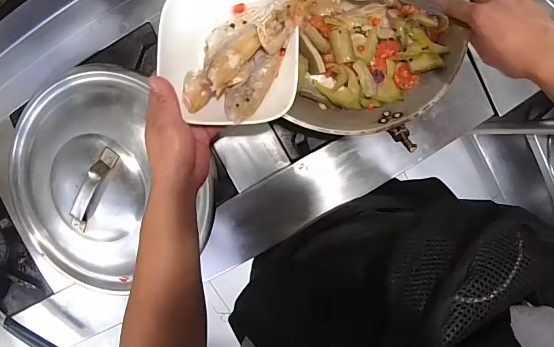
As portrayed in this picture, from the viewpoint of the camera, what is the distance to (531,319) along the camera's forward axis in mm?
235

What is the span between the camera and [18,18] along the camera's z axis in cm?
52.1

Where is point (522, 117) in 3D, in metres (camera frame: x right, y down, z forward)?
(0.781, -0.165, 1.114)

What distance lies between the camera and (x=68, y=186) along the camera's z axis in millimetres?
571

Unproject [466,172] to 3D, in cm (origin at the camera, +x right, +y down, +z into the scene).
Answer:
(68.5, 0.8, 135.9)

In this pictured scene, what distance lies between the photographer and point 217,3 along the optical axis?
42.7 cm

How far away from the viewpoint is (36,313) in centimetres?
67.0

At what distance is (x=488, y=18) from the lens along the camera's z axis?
13.00 inches

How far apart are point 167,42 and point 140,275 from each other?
0.245 meters

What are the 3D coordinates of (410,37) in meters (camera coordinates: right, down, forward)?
(0.191, -0.195, 0.537)

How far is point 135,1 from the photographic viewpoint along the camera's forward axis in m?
0.591

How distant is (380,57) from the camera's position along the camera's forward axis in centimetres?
54.3

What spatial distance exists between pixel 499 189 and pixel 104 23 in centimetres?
127.8

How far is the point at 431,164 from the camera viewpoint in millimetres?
1379
